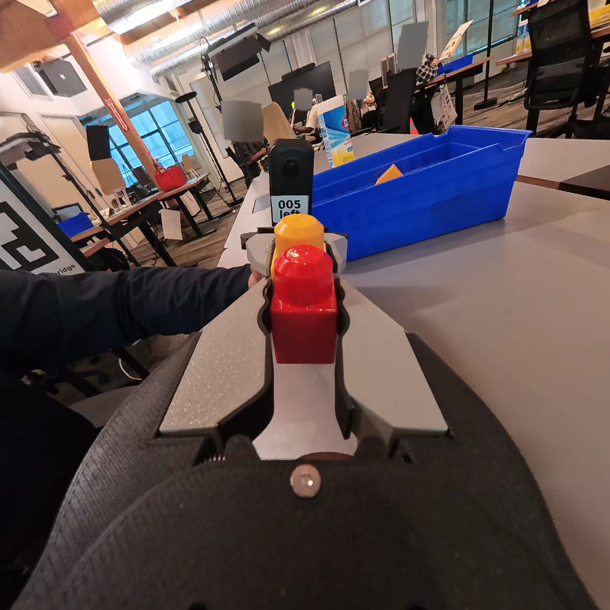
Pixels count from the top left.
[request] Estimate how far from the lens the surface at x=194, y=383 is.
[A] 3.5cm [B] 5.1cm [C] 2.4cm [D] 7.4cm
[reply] [D] 7.4cm
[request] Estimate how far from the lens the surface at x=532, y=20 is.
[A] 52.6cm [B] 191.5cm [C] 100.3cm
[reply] [B] 191.5cm
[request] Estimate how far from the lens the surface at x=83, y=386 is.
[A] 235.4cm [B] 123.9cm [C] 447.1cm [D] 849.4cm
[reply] [B] 123.9cm
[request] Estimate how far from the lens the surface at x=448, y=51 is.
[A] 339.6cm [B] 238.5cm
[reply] [A] 339.6cm
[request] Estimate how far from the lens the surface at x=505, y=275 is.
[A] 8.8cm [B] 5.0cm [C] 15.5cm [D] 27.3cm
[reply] [D] 27.3cm
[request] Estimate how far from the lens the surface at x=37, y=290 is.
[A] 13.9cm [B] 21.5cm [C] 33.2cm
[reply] [C] 33.2cm
